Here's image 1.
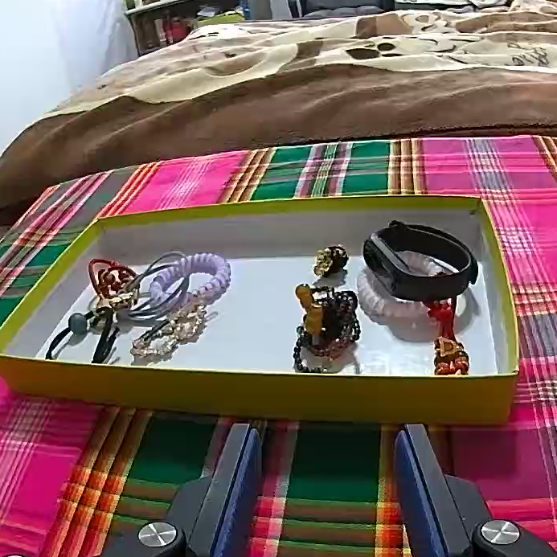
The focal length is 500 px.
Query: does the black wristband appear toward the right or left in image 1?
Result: right
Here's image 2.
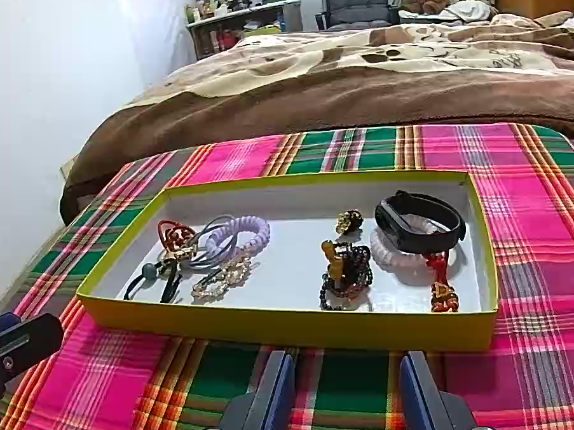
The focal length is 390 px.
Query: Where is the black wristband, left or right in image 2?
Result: right
